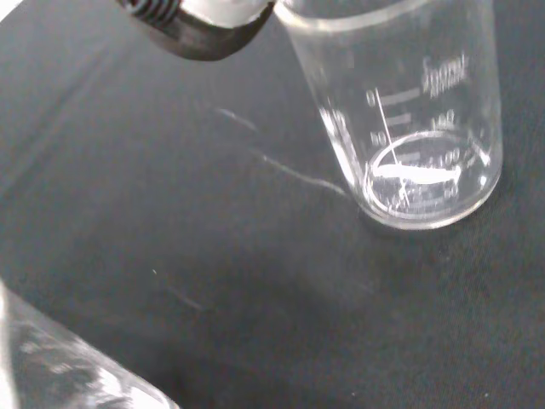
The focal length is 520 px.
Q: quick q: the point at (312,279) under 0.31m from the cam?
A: yes
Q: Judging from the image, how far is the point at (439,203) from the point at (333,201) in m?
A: 0.051m
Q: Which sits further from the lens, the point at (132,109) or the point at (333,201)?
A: the point at (132,109)
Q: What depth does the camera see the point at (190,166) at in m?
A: 0.300m
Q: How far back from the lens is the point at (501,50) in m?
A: 0.260m
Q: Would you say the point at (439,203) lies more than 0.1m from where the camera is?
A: yes
